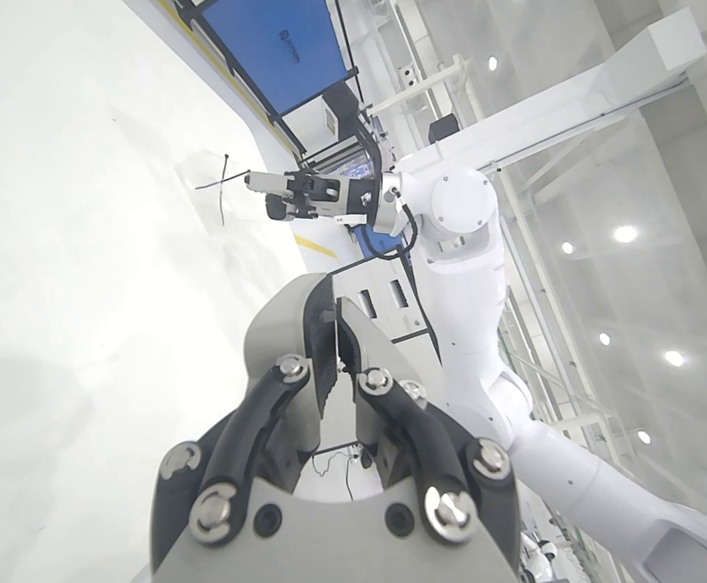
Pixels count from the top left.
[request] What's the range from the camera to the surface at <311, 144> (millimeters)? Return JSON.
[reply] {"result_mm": 3011}
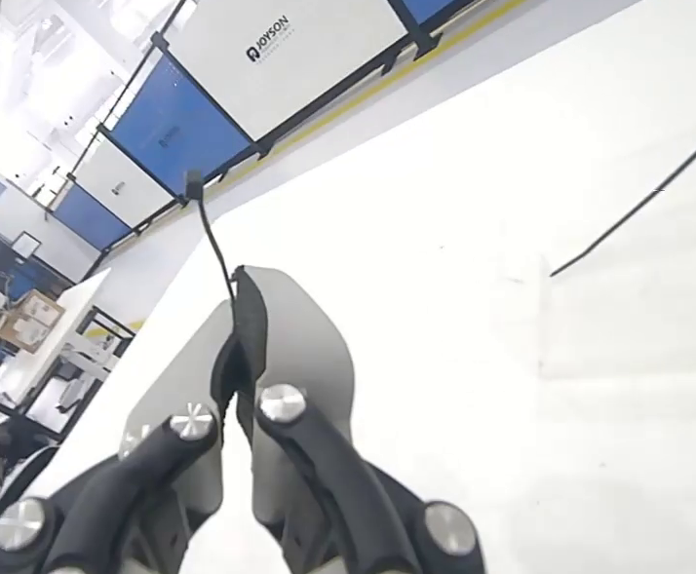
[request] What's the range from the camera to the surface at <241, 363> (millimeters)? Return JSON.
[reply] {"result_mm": 106}
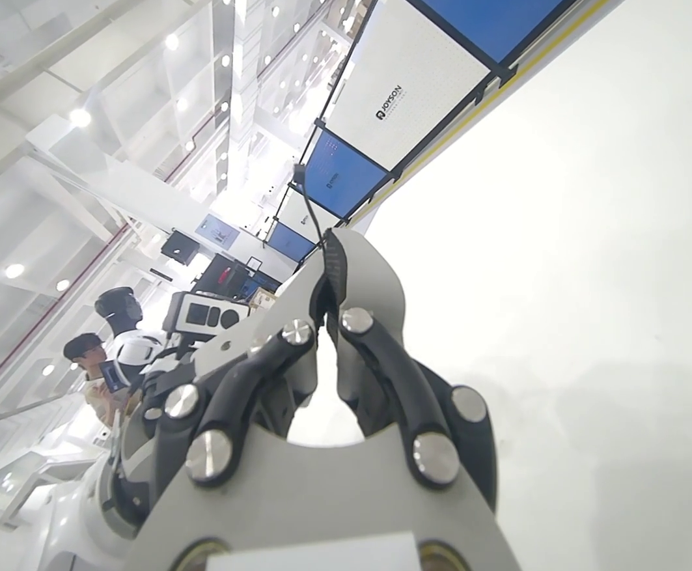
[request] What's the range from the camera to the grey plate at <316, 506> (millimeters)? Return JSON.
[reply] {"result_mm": 59}
